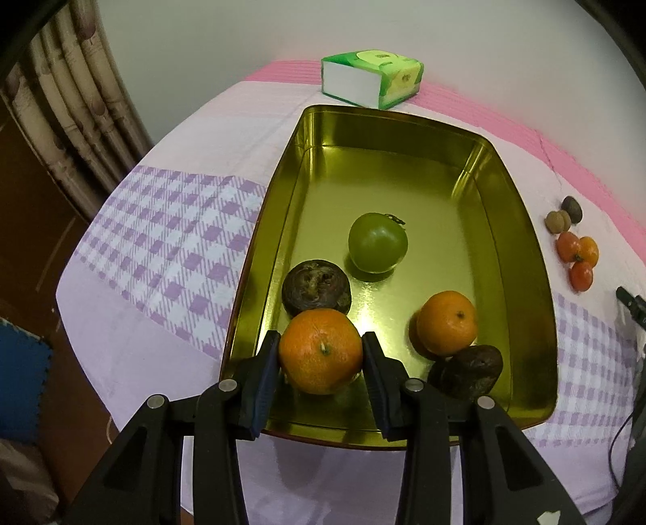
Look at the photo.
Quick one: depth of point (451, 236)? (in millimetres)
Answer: Point (451, 236) sits about 177 mm away.
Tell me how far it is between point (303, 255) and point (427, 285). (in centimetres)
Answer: Best guess: 8.8 cm.
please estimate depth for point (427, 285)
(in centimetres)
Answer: 15.9 cm or so.
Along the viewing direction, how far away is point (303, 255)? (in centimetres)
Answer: About 17.0 cm from the camera.
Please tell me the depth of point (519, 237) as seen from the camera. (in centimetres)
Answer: It's roughly 13.7 cm from the lens.
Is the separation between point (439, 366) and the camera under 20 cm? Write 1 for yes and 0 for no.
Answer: 1
